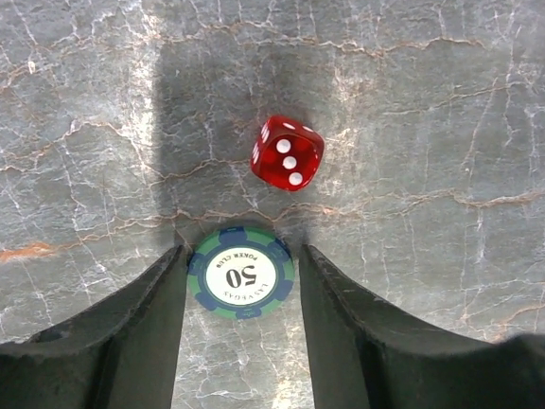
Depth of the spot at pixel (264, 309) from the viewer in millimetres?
159 millimeters
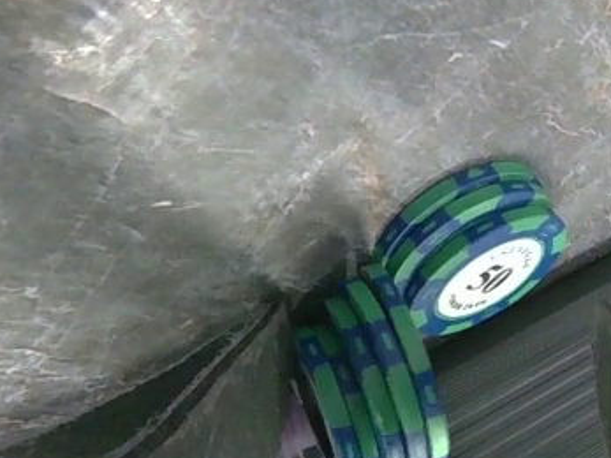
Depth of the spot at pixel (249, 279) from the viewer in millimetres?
140 millimeters
